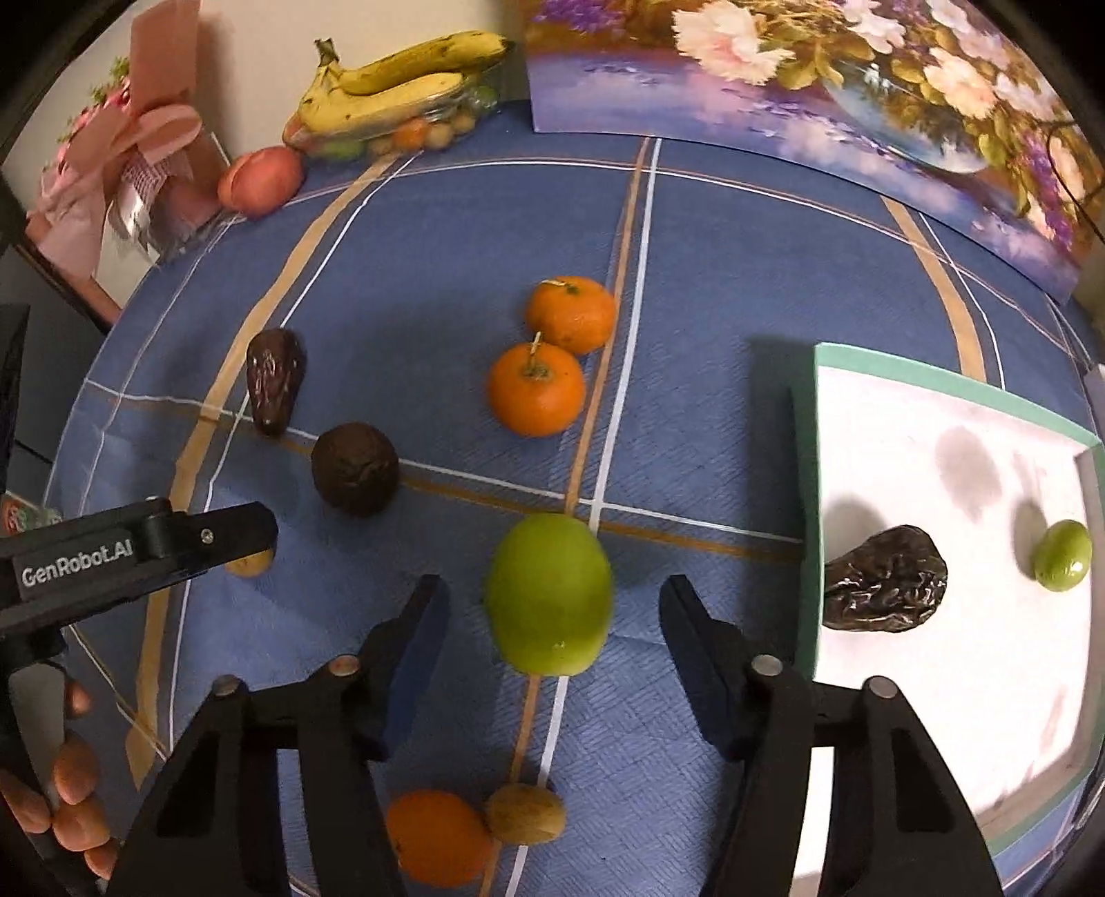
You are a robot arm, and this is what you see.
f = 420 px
Which way, left or right in the camera's view, would the green apple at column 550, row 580 move if kicked on the side turned away from the dark avocado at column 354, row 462?
A: left
B: right
A
So that the arms' paths don't cross, which object should the right-hand arm in the image handle, the dark avocado or the small tan fruit at column 523, row 814?
A: the dark avocado
B: the small tan fruit
B
